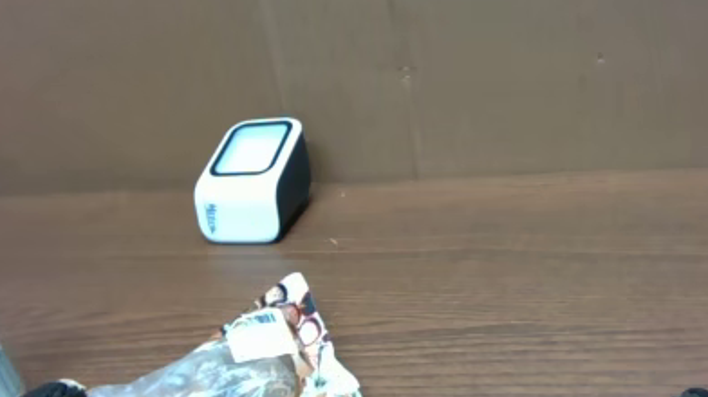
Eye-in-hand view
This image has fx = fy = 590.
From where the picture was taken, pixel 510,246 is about 48.7 centimeters away.
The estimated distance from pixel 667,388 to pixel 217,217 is 41.3 centimeters.
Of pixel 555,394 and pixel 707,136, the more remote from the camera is pixel 707,136.
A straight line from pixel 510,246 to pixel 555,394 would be 17.2 centimeters long.
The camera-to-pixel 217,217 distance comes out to 57.8 centimeters.
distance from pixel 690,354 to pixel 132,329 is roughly 40.5 centimeters
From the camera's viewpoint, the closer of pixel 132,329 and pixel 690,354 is pixel 690,354.
